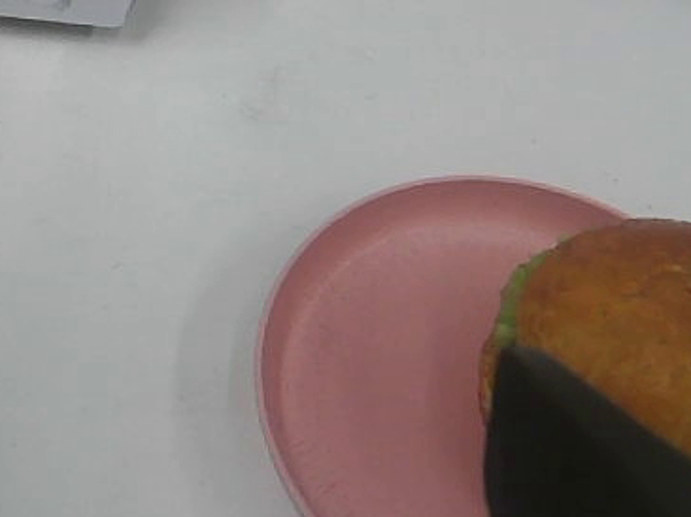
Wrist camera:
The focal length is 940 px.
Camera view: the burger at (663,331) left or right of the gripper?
right
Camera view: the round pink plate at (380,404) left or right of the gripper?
right
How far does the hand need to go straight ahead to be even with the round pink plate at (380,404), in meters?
0.217 m
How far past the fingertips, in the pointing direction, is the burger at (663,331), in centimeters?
15.8 cm
